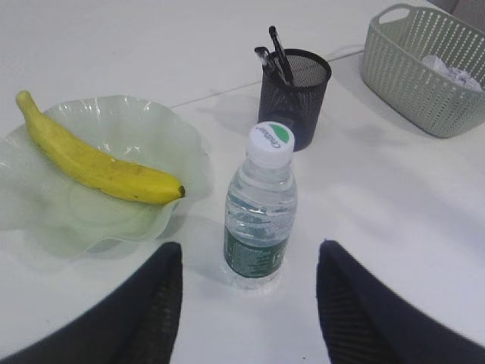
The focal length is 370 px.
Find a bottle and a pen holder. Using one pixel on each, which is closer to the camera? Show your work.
Bottle: at (261, 191), depth ≈ 27.1 cm
Pen holder: at (292, 104), depth ≈ 44.2 cm
Depths: 27.1 < 44.2
Closer: bottle
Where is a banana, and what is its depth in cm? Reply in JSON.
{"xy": [130, 181], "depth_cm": 39.3}
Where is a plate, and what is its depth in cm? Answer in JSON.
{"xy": [70, 216], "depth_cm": 40.4}
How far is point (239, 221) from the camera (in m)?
0.292
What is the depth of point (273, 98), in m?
0.450
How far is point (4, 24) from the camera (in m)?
0.657
